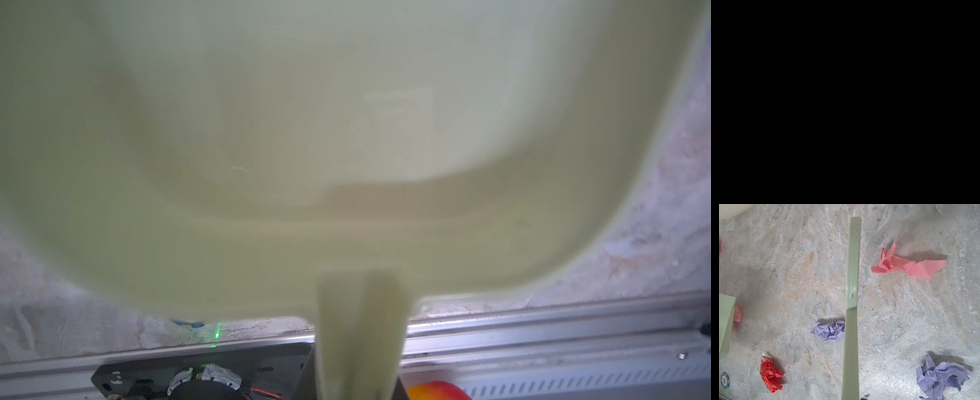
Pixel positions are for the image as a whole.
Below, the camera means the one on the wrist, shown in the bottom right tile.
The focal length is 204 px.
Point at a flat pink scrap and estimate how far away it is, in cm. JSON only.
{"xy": [906, 265], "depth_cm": 25.8}
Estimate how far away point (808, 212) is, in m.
0.37
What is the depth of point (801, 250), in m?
0.38
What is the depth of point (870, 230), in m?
0.31
